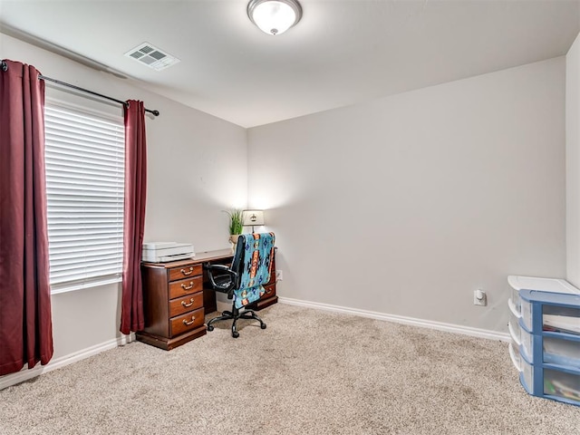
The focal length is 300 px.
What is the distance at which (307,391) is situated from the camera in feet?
6.39

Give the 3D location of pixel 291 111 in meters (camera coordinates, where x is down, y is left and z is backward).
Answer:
(-1.31, -0.02, -3.68)

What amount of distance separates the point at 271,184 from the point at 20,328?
9.49ft

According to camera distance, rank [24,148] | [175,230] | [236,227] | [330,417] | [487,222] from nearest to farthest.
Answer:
[330,417] < [24,148] < [487,222] < [175,230] < [236,227]

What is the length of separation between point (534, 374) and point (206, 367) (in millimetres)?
2217

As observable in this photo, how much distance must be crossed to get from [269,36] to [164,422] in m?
2.53

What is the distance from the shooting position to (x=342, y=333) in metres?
2.91

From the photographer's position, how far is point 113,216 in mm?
2699

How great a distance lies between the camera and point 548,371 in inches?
74.9

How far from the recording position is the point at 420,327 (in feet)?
10.0

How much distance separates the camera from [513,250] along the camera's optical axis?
2654mm

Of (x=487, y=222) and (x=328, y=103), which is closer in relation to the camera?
(x=487, y=222)

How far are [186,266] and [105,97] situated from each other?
1650mm

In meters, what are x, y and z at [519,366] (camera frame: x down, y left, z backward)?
(1.07, -1.65, -2.16)

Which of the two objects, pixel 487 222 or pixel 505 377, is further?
pixel 487 222

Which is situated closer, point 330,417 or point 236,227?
point 330,417

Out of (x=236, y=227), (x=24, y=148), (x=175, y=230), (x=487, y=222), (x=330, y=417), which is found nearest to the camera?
(x=330, y=417)

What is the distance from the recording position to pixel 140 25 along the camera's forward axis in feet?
6.58

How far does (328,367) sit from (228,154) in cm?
289

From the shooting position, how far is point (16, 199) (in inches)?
78.9

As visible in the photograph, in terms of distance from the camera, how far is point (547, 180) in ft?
8.28

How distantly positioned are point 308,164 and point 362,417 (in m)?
2.80

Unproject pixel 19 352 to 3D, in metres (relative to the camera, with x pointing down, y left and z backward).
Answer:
(0.91, 1.82, -2.02)
